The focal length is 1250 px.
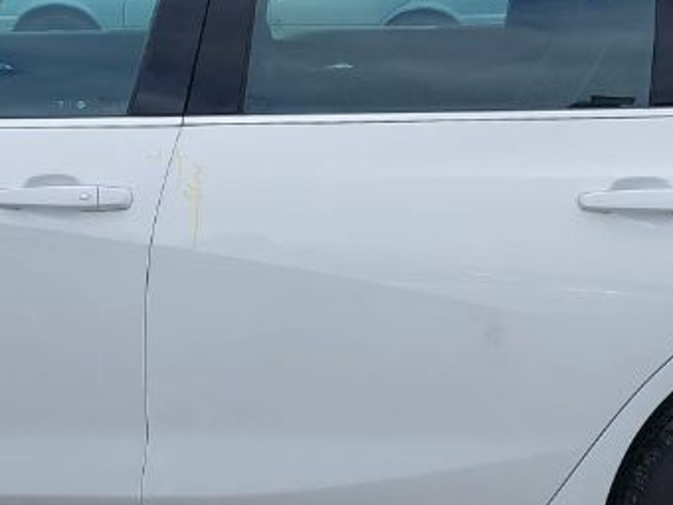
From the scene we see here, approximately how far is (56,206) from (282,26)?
592 mm

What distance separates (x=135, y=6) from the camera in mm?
2586

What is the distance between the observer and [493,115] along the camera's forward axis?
8.14 ft

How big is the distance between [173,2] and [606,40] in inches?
34.3

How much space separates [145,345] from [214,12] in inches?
26.9

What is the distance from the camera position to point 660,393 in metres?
2.47

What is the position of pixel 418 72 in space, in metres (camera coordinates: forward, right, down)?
(2.53, 0.16, -0.36)

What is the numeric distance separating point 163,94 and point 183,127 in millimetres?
90

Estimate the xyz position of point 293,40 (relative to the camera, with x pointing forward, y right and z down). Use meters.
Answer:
(2.54, -0.09, -0.43)

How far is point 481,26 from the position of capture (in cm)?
259

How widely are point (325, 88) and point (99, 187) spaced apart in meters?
0.50

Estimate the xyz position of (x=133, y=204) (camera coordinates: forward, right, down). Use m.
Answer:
(2.38, -0.39, -0.09)

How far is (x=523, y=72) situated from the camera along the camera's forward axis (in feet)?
8.33

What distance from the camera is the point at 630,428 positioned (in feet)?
8.22

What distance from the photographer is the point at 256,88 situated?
8.16 feet

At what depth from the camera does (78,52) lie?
8.36 ft

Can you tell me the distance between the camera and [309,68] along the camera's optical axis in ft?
8.28
